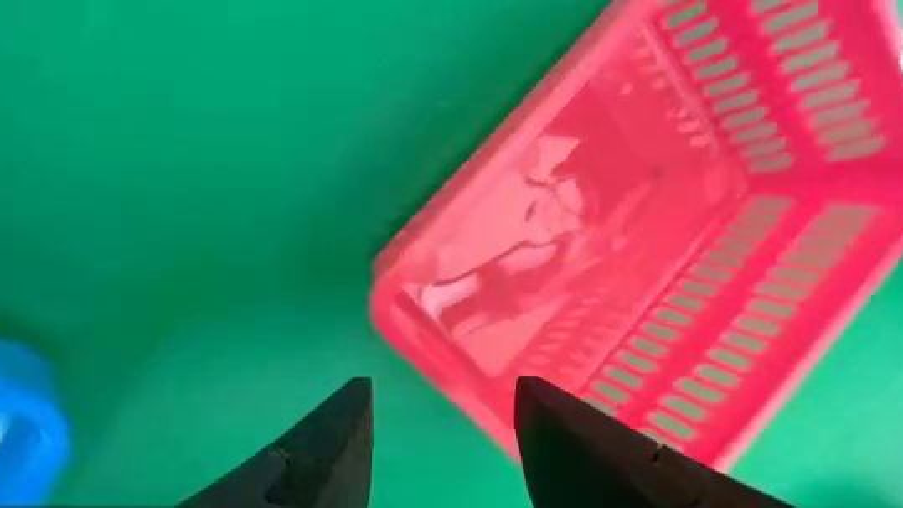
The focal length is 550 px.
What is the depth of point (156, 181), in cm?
14.2
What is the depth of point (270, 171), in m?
0.151
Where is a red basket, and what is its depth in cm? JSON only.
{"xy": [647, 254], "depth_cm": 19.6}
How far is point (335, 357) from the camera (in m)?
0.165
